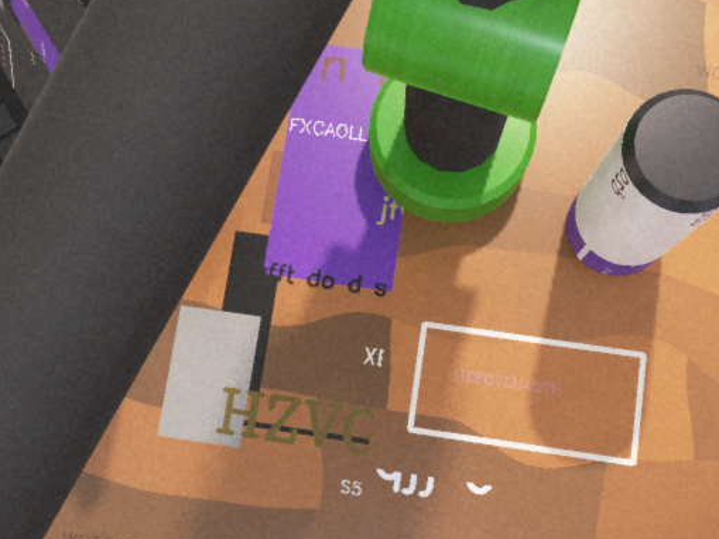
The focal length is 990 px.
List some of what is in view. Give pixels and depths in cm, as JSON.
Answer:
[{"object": "can", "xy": [660, 181], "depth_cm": 40.1}]

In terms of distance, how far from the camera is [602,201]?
1.478 feet

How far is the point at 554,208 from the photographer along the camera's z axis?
53.8 cm

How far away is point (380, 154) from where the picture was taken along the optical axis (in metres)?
0.511

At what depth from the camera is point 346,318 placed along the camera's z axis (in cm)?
52.8

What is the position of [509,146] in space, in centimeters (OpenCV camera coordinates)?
(7.6, -6.3, 51.0)

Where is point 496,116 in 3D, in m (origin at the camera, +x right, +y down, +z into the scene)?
(0.060, -0.067, 0.440)

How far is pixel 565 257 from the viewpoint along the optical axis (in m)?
0.533

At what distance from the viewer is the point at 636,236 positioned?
0.449 meters

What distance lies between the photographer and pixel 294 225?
54.0cm

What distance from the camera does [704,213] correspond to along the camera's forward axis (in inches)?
15.96
